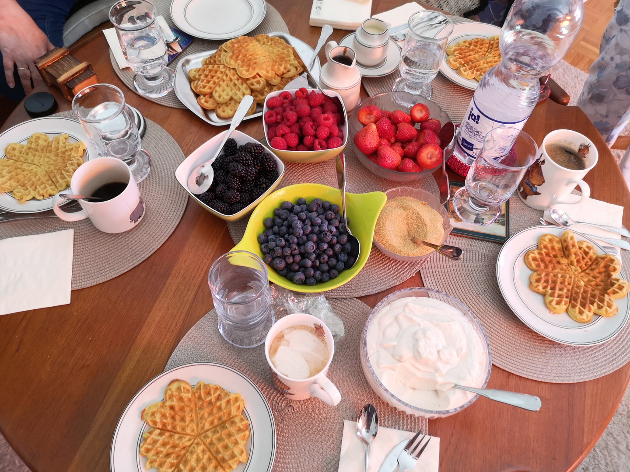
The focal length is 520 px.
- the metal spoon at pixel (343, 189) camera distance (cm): 80.8
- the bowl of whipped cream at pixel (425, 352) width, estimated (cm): 17.9
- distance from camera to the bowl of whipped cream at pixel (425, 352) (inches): 26.1
